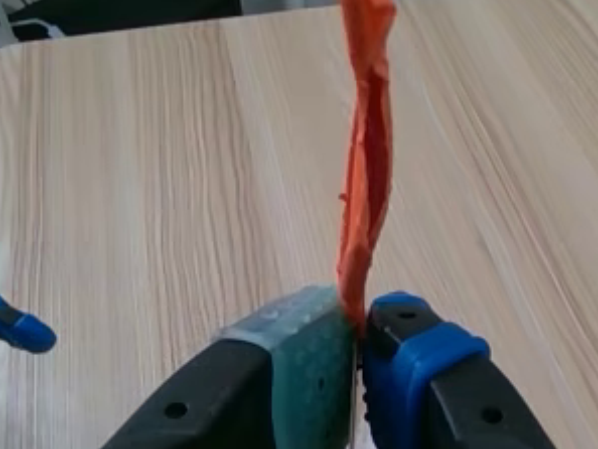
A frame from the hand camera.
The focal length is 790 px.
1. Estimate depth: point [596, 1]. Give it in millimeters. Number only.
725
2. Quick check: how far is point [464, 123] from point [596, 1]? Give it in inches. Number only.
9.0
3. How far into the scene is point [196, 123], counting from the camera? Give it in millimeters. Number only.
635
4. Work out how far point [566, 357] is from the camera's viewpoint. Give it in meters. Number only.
0.456
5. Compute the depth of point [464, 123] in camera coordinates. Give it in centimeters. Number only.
61.3
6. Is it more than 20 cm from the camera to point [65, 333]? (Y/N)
Y
